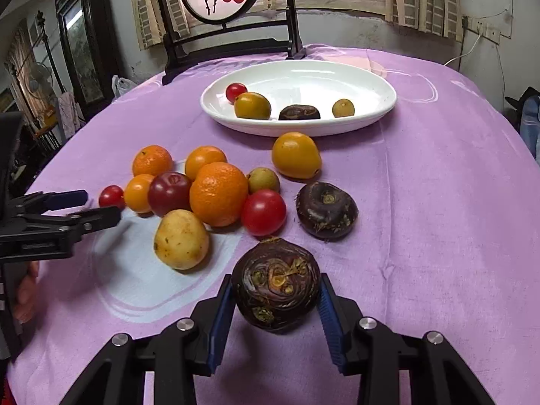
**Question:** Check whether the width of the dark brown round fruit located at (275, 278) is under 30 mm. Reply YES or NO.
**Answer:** NO

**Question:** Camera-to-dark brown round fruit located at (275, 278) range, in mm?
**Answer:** 103 mm

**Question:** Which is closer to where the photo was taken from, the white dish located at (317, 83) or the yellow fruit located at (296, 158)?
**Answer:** the yellow fruit

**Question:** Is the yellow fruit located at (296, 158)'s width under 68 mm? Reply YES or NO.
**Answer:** YES

